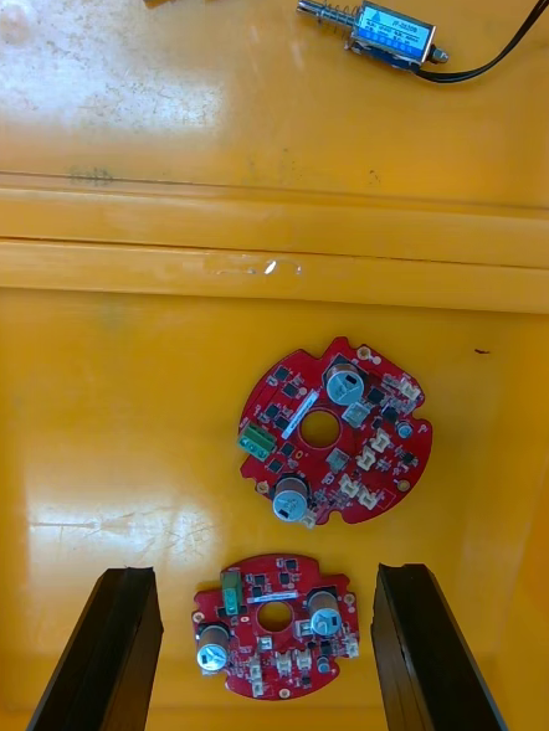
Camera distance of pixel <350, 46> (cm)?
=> 18.5 cm from the camera.
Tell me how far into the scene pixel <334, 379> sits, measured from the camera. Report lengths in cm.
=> Pixel <334, 379> sits about 21.3 cm away.
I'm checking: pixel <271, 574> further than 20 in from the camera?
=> no
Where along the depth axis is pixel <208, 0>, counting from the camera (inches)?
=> 7.2 in.
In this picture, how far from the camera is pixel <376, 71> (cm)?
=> 19.4 cm.
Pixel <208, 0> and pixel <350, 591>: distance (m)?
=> My estimate is 0.292 m.
